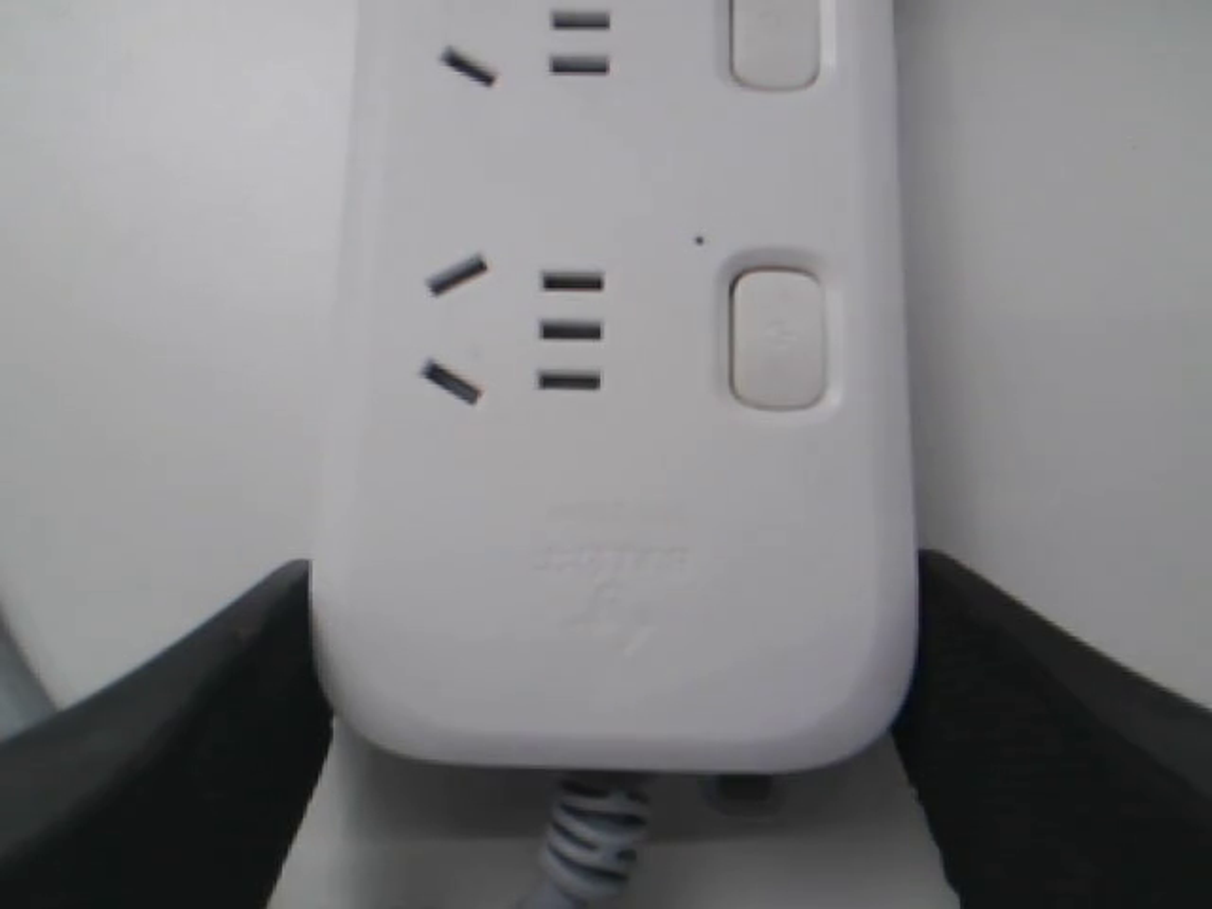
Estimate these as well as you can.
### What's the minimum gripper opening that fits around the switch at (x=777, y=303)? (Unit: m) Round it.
0.01 m

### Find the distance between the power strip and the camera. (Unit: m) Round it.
0.11 m

